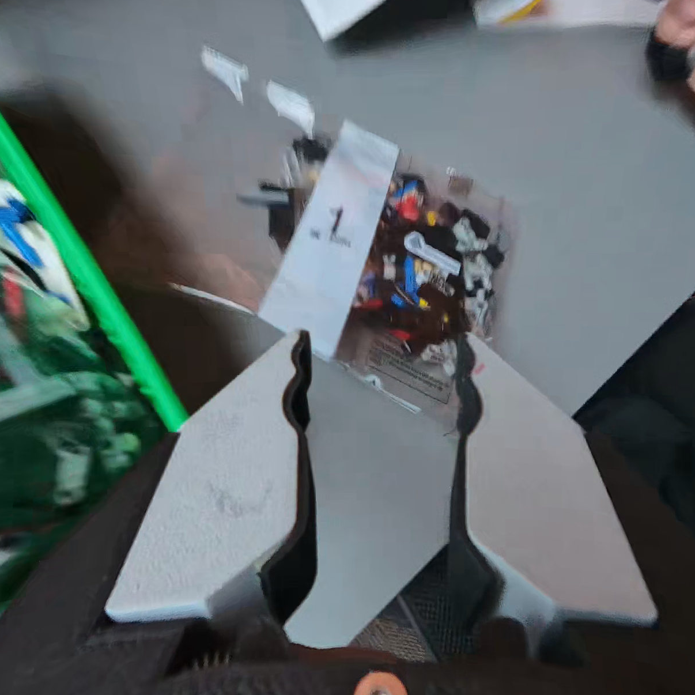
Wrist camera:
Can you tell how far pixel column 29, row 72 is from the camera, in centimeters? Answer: 30 cm
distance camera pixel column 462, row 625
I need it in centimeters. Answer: 26 cm
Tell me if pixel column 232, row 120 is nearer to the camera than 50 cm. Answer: Yes
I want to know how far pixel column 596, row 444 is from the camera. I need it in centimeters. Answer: 9 cm
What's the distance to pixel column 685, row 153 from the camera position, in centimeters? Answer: 37 cm
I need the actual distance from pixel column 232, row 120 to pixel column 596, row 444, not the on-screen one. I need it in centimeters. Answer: 31 cm
